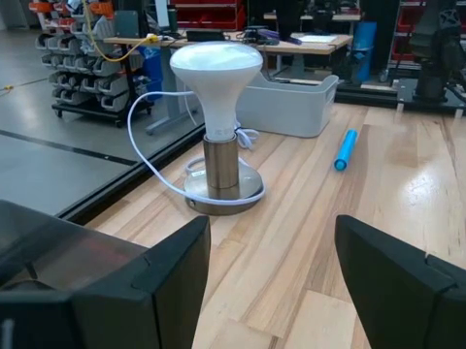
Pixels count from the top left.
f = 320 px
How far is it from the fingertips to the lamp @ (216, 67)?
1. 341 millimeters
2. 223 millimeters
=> 2.
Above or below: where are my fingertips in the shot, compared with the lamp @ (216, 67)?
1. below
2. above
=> 1.
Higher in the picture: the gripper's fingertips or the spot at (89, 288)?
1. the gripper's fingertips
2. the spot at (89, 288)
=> 1.
